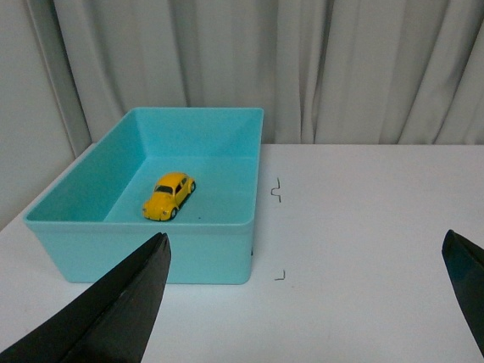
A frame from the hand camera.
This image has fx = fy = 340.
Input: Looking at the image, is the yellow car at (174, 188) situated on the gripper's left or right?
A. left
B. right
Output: A
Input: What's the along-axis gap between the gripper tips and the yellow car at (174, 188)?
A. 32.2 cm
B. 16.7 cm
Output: A
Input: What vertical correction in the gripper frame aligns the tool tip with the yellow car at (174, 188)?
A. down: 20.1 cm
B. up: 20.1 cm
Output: A
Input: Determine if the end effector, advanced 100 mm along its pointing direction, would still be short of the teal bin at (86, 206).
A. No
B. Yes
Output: B
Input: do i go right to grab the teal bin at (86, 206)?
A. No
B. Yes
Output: A
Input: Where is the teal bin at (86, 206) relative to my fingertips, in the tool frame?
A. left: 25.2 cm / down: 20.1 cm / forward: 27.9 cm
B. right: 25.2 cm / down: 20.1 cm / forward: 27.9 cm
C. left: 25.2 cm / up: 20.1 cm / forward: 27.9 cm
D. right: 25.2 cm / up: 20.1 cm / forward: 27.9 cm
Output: A
